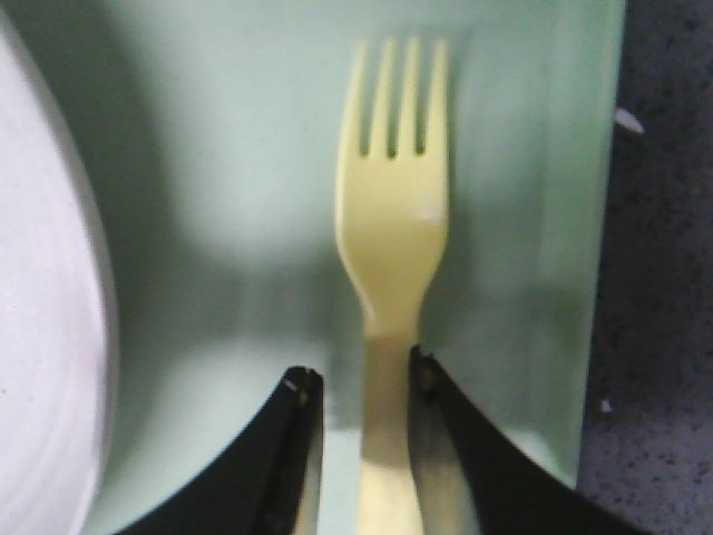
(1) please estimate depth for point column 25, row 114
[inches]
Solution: 4.6 inches.
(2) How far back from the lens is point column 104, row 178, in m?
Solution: 0.133 meters.
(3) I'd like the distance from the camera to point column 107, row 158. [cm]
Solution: 13.1 centimeters.
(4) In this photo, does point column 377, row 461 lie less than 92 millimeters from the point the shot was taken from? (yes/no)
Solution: No.
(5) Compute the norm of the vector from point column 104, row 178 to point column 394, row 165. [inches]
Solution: 2.8 inches.
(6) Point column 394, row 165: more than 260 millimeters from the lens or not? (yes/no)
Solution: No.
